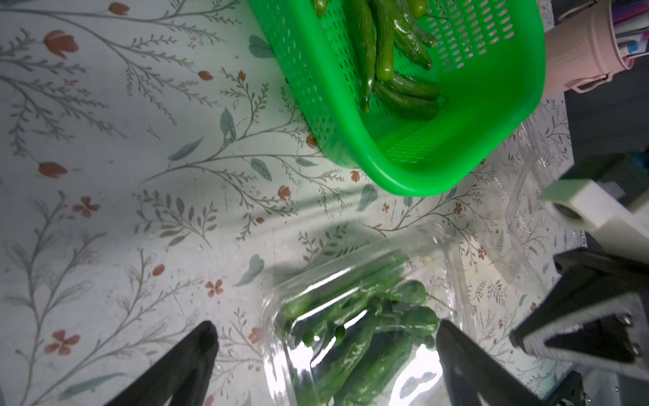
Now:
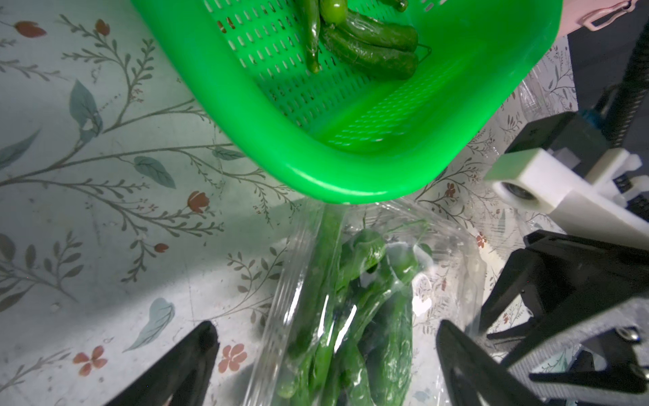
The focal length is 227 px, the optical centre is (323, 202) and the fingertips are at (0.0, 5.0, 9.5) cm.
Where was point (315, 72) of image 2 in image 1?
[366, 111]
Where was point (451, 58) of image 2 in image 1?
[464, 109]
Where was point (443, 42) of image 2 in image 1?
[458, 95]
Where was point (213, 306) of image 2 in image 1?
[287, 267]
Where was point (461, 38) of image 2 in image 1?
[472, 94]
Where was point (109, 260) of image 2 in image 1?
[231, 223]
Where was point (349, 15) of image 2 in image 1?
[393, 75]
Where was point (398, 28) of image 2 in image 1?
[425, 84]
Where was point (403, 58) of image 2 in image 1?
[428, 105]
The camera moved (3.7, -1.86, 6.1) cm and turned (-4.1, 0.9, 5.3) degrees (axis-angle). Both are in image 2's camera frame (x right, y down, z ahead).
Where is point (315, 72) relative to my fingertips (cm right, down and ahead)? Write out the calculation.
In image 1: (366, 111)
Lens distortion: small
Without the rotation = (366, 111) rotated by (4.1, -0.9, -5.3) degrees = (354, 88)
Parallax in x = 354 − 315 = 39 px
Pixels from centre = 354 − 323 = 31 px
Depth = (focal length × move right − pixels from centre × move ahead) ÷ parallax = (227 × 3.7 − 31 × 6.1) ÷ 39 = (839.9 − 189.1) ÷ 39 = 650.8 ÷ 39 = 16.7 cm
Right of the camera ≈ -0.6 cm
Down from the camera ≈ -9.0 cm
From the fingertips = (right, down, depth) − fingertips = (-0.6, -9.0, 16.7) − (0.0, 5.0, 9.5) = (-0.6, -14.0, 7.2) cm
Would closing now pinch that exact spot? no
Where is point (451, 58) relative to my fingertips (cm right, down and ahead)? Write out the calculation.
In image 1: (464, 109)
Lens distortion: small
Without the rotation = (464, 109) rotated by (4.1, -0.9, -5.3) degrees = (454, 77)
Parallax in y = 77 − 58 = 19 px
Pixels from centre = 77 − 202 = -125 px
Depth = (focal length × move down − pixels from centre × move ahead) ÷ parallax = (227 × (-1.86) − (-125) × 6.1) ÷ 19 = (-422.22 − (-762.5)) ÷ 19 = 340.28 ÷ 19 = 17.9 cm
Right of the camera ≈ 10.1 cm
Down from the camera ≈ -10.7 cm
From the fingertips = (right, down, depth) − fingertips = (10.1, -10.7, 17.9) − (0.0, 5.0, 9.5) = (10.1, -15.7, 8.4) cm
Would closing now pinch that exact spot? no
